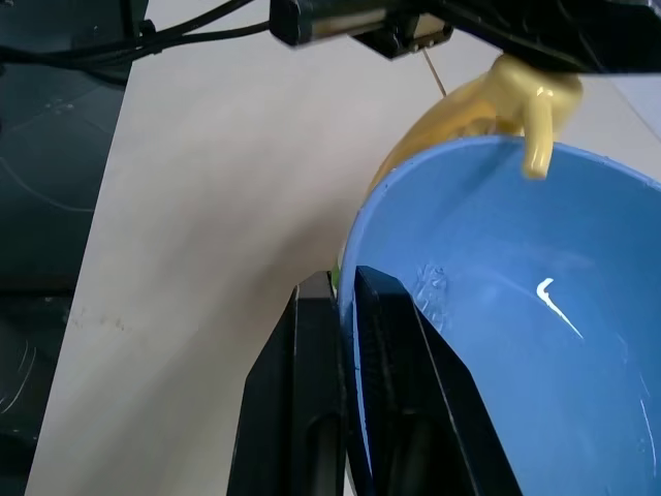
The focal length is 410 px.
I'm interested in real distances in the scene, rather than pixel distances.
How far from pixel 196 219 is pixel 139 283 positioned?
65 mm

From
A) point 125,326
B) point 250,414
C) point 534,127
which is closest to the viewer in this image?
point 250,414

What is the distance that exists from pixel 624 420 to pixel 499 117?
10.8cm

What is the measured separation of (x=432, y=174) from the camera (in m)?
0.11

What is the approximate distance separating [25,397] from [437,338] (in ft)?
1.57

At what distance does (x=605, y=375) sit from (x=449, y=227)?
7.6 cm

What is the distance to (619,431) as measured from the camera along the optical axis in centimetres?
13.1

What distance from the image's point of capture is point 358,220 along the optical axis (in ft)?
0.29

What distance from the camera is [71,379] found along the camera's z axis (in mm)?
228

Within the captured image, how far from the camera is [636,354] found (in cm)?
13.8

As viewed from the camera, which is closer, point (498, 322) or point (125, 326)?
point (498, 322)

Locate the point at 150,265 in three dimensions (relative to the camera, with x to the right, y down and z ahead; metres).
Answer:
(-0.120, 0.012, 0.280)

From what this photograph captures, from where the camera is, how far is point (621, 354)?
0.460 feet

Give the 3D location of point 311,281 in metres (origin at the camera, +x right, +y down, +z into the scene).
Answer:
(-0.003, 0.007, 0.084)

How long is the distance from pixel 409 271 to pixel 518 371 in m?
0.05

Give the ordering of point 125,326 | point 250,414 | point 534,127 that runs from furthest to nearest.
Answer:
1. point 125,326
2. point 534,127
3. point 250,414

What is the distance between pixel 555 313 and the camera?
0.482ft

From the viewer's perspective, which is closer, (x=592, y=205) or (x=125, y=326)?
(x=592, y=205)

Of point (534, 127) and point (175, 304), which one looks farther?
point (175, 304)

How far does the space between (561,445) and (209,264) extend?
0.760 feet

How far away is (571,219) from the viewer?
13.7 centimetres

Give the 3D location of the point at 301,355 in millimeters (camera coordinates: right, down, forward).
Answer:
(-4, 18, 66)

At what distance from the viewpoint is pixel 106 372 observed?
235 millimetres
